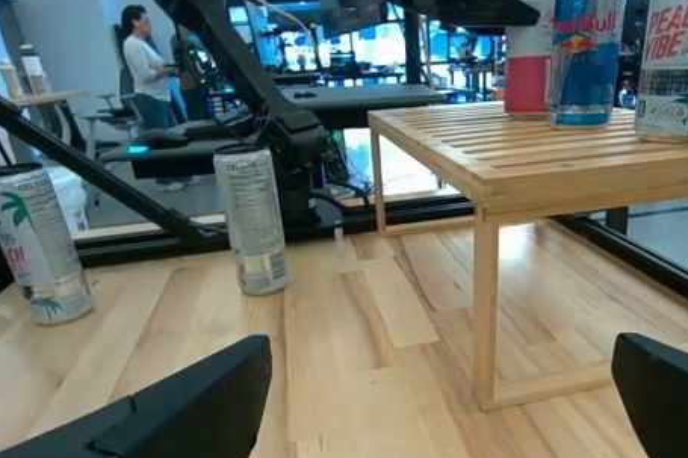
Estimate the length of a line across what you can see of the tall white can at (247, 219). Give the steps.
True size: about 5.4 cm
Edges: (228, 223), (280, 214)
Size in pixels = sqrt((280 - 228)^2 + (223 - 214)^2) = 53 px
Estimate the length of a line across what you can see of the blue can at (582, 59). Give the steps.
True size: about 5.1 cm
Edges: (553, 58), (618, 62)
Size in pixels = sqrt((618 - 553)^2 + (62 - 58)^2) = 65 px
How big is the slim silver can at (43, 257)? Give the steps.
True size: about 16.0 cm
Edges: (6, 166), (69, 321)
Size in pixels = sqrt((69 - 6)^2 + (321 - 166)^2) = 167 px
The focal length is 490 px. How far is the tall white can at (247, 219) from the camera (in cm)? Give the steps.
Distance = focal length * true size / size in pixels = 490 * 5.4 / 53 = 49.9 cm
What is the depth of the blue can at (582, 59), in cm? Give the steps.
Distance = focal length * true size / size in pixels = 490 * 5.1 / 65 = 38.4 cm
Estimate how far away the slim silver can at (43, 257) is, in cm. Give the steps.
Distance = focal length * true size / size in pixels = 490 * 16.0 / 167 = 46.9 cm
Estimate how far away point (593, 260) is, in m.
0.576
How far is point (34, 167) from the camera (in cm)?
47.0
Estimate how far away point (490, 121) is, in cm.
47.2
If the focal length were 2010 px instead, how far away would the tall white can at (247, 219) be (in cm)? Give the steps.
Distance = focal length * true size / size in pixels = 2010 * 5.4 / 53 = 204.8 cm
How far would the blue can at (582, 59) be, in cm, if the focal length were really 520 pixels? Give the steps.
Distance = focal length * true size / size in pixels = 520 * 5.1 / 65 = 40.8 cm
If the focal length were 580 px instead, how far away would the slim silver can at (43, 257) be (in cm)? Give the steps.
Distance = focal length * true size / size in pixels = 580 * 16.0 / 167 = 55.6 cm
